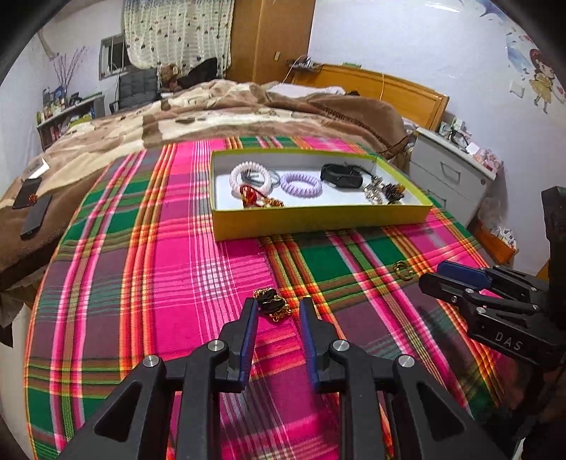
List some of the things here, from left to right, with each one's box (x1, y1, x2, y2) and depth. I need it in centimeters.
1. yellow box: [209, 148, 433, 241]; 20.2 cm
2. white beaded bracelet: [229, 162, 272, 197]; 25.2 cm
3. black gold hair tie: [253, 287, 291, 322]; 14.6 cm
4. purple coil hair tie: [280, 172, 322, 198]; 26.4 cm
5. wooden headboard: [292, 64, 449, 131]; 86.8 cm
6. black wristband: [320, 163, 363, 189]; 28.0 cm
7. gold ring: [393, 261, 415, 281]; 20.0 cm
8. white nightstand: [409, 128, 496, 226]; 64.3 cm

